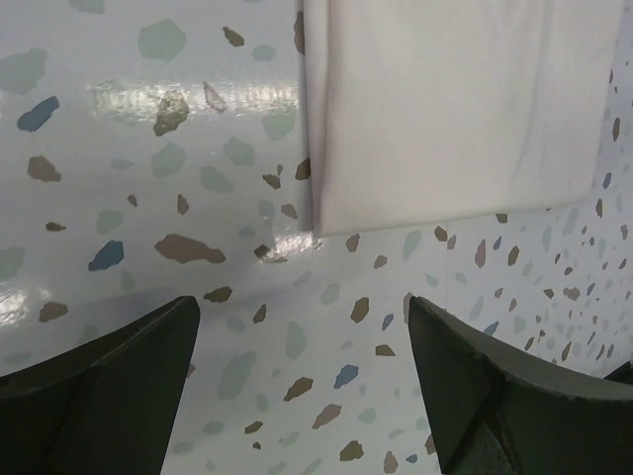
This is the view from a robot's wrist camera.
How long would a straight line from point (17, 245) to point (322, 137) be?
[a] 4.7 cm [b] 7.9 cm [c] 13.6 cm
c

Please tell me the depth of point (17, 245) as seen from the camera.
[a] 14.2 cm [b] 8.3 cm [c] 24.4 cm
a

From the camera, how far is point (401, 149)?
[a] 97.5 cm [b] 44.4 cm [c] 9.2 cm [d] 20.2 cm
d

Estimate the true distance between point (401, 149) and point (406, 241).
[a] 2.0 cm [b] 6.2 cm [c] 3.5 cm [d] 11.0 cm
b

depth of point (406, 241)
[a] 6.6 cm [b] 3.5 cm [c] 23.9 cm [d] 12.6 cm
c

